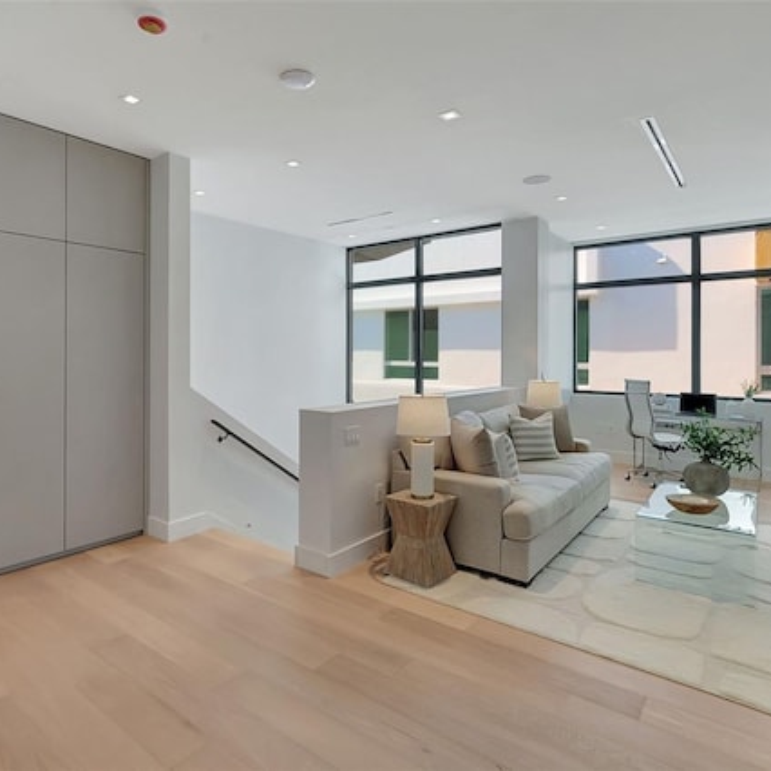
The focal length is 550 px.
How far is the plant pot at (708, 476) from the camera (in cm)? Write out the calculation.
Edge pixels: (681, 479), (730, 479)
Actual size ≈ 35.1 cm
Size in the image = 730 − 681 = 49 px
Distance = focal length × actual size ÷ size in the image = 550 × 35.1 ÷ 49 = 394.0 cm
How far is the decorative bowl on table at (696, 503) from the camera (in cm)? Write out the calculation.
Edge pixels: (666, 498), (717, 507)
Actual size ≈ 36.1 cm
Size in the image = √((717 − 666)² + (507 − 498)²) = 52 px
Distance = focal length × actual size ÷ size in the image = 550 × 36.1 ÷ 52 = 381.8 cm
